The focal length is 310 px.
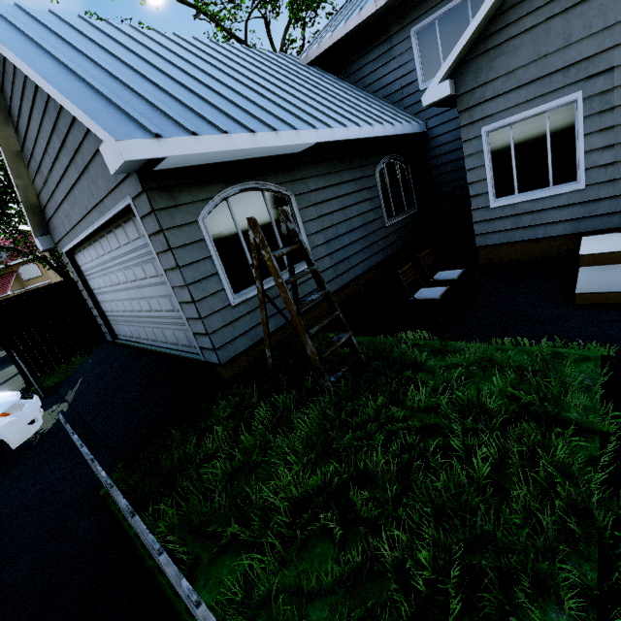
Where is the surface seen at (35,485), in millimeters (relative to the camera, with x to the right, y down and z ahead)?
(-3651, 2325, 4121)

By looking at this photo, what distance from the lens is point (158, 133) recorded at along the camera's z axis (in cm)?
354

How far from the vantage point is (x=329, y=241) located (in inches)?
250

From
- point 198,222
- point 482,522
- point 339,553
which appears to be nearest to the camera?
point 482,522

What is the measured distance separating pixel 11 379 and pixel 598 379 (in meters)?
14.7

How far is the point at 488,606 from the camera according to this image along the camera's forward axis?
1.58 meters

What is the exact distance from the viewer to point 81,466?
13.9ft

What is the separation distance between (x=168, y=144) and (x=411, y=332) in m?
3.84

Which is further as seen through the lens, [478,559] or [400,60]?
[400,60]

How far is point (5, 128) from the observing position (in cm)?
600

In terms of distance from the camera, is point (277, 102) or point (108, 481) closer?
point (108, 481)

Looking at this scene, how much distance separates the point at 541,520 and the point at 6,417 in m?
6.77

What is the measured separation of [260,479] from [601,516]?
250 cm

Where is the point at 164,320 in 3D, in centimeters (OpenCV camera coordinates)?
(-265, 18, 563)

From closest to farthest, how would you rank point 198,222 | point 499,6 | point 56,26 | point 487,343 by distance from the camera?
point 487,343 → point 198,222 → point 499,6 → point 56,26

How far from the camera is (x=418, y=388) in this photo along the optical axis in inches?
136

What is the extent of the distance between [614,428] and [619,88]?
16.2 ft

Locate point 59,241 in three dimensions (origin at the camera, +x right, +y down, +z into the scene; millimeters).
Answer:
(-6055, -1675, 7496)

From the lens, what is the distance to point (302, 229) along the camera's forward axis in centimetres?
577

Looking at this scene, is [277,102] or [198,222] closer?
[198,222]

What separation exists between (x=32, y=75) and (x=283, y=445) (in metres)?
5.29

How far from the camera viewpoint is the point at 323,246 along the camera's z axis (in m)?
6.21

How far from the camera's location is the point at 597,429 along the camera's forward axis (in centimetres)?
237
